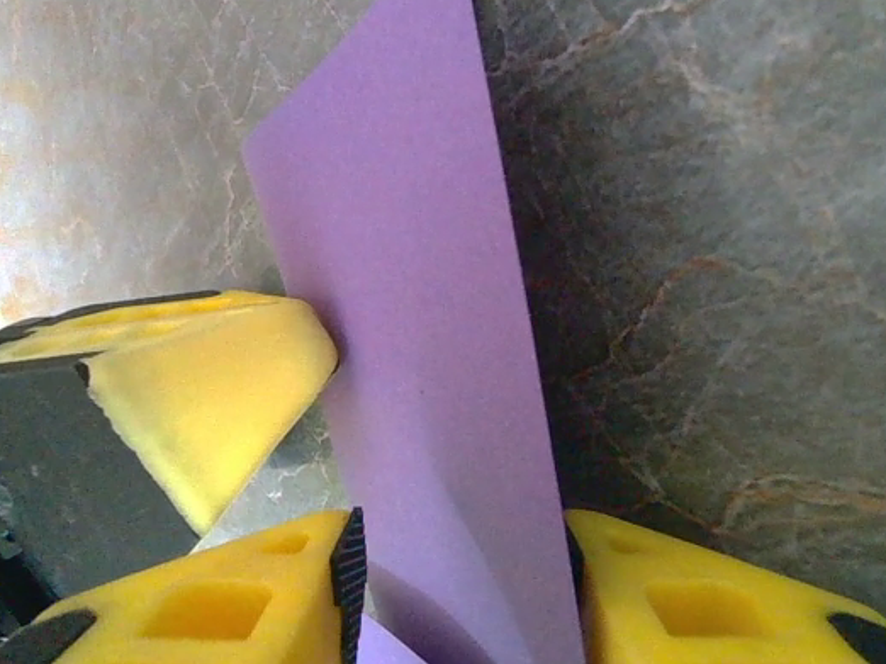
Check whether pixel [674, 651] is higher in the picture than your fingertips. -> No.
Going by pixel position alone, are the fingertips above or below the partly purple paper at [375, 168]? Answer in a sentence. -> In the image, the fingertips are below the partly purple paper at [375, 168].
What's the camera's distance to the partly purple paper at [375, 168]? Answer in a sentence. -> The distance from the camera to the partly purple paper at [375, 168] is 10.3 centimeters.
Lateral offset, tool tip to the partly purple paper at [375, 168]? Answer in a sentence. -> Centering the tool tip on the partly purple paper at [375, 168] calls for a sideways translation of 1.3 centimeters left.
